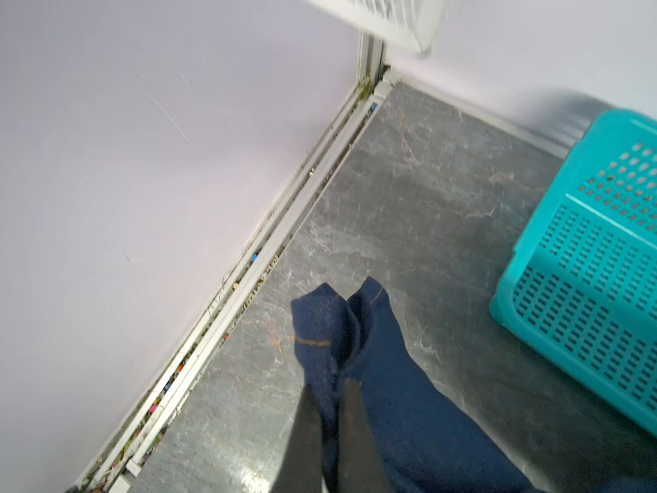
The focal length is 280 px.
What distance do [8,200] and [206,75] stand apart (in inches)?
6.28

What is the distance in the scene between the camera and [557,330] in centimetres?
34.3

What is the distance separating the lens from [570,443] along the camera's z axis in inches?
12.22

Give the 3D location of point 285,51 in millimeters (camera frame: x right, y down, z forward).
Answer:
(-47, -200, 300)

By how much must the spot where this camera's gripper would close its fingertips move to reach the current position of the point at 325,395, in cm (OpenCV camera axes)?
(0.2, -0.8, -1.1)

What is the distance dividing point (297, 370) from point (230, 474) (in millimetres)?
127

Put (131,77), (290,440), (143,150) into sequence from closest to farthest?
(290,440) → (131,77) → (143,150)

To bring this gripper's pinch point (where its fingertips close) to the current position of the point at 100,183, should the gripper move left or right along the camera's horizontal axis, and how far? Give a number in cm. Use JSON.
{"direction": "left", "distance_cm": 16.8}

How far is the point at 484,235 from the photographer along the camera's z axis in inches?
14.83

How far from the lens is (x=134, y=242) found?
9.99 inches

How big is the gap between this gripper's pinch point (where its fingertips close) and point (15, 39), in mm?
217

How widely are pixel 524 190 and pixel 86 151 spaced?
48.6cm

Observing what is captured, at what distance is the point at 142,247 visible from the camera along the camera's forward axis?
26.3 centimetres

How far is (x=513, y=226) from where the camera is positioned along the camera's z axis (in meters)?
0.378

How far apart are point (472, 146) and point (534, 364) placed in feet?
0.921

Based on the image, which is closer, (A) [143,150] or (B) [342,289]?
(A) [143,150]

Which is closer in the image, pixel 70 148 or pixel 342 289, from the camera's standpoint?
pixel 70 148

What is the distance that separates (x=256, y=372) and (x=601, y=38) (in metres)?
0.533

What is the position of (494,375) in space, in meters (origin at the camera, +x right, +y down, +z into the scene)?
(0.194, 0.141, 0.331)

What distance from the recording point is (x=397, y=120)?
1.417 ft

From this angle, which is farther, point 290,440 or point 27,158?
point 27,158

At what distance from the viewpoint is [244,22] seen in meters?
0.239

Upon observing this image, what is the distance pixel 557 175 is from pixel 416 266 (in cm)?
17.0

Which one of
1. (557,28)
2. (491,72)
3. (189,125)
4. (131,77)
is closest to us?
(131,77)

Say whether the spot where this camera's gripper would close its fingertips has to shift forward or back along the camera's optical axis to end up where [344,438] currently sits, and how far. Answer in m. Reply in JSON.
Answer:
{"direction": "back", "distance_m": 0.025}

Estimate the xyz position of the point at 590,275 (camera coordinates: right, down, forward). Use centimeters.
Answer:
(33.0, 3.3, 35.7)

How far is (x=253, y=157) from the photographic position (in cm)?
34.4
